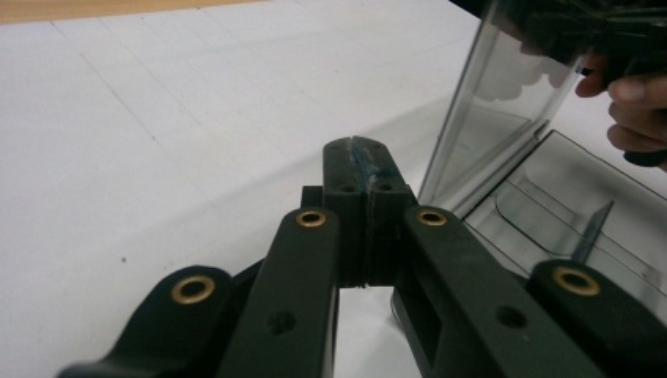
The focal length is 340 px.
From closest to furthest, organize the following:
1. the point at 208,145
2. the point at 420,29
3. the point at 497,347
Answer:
the point at 497,347 → the point at 208,145 → the point at 420,29

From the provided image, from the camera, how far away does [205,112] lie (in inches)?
9.20

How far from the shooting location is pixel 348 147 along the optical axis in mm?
112

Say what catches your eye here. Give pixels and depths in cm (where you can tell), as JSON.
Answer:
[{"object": "lid", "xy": [504, 118]}, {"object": "box", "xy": [582, 213], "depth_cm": 26.0}]

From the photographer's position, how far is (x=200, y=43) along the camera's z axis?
29.1cm

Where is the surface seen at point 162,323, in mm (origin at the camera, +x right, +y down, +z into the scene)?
(-27, 21, 54)

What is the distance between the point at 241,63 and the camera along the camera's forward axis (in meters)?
0.285

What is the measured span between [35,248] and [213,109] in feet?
0.424

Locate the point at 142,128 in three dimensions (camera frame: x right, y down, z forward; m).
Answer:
(-0.118, -0.038, 0.210)

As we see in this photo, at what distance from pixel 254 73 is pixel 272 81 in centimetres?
1.7

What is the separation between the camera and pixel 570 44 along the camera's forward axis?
215 millimetres

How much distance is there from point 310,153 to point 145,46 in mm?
165

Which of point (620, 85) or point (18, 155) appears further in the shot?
point (620, 85)

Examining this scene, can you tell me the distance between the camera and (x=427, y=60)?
38.0 centimetres

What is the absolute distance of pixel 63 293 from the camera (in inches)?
5.46

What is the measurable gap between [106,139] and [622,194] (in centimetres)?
39.6

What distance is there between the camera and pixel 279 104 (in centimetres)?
25.9

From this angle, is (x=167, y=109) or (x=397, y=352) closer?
(x=397, y=352)
